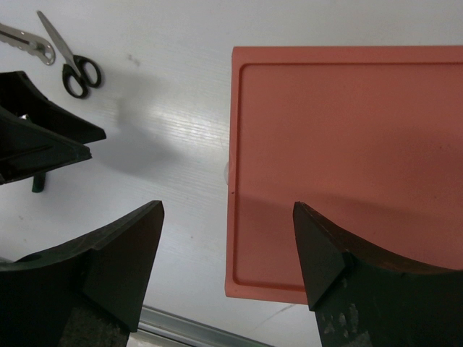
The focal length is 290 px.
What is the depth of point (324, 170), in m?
0.201
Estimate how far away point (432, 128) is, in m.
0.188
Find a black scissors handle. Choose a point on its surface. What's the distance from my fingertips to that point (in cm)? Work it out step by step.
Where the fingertips would meet: pixel (226, 208), depth ≈ 14.9 cm
Black scissors handle: pixel (84, 81), depth ≈ 44.5 cm
Forward = object depth - fingertip depth = 44.5 - 14.9 = 29.6 cm
Right of the fingertips ≈ -23.7 cm
Down from the fingertips ≈ -16.2 cm
Straight-line distance = √(forward² + right² + down²) = √(29.6² + (-23.7)² + (-16.2)²) = 41.2 cm
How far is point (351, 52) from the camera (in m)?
0.191
